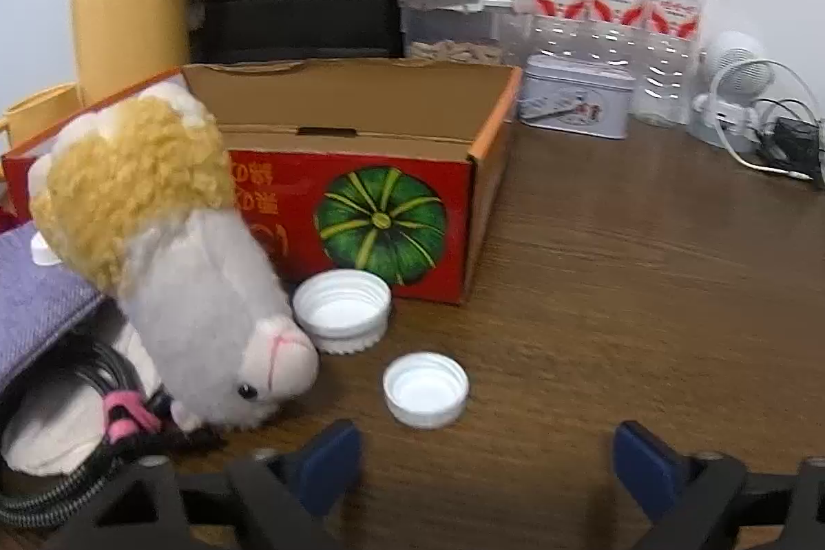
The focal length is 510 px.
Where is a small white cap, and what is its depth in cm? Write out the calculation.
Pixel: (425, 389)
Edges: (383, 390), (470, 390)
Size in the image = 470 - 383 = 87 px
Real size ≈ 3.1 cm
Distance = focal length · real size / size in the image = 510 · 3.1 / 87 = 18.2 cm
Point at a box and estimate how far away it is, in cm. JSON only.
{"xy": [364, 195], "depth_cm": 20.5}
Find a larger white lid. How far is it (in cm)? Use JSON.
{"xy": [343, 309], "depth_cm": 20.4}
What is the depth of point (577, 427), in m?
0.185
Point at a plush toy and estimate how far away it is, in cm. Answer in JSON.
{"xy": [178, 251], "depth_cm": 12.3}
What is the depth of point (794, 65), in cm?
49.4
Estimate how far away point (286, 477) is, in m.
0.094
